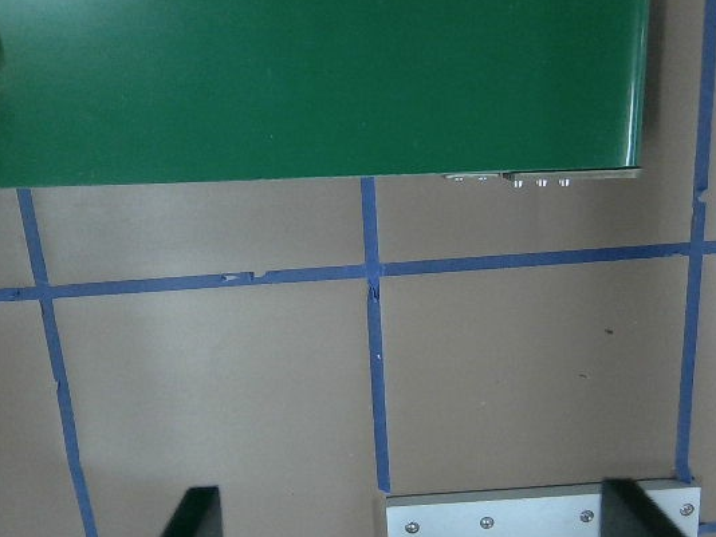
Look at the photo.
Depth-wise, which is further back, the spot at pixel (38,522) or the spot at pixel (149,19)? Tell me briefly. That would be the spot at pixel (38,522).
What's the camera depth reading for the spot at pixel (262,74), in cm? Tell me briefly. 36.1 centimeters from the camera.
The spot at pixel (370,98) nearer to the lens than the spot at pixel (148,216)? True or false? True
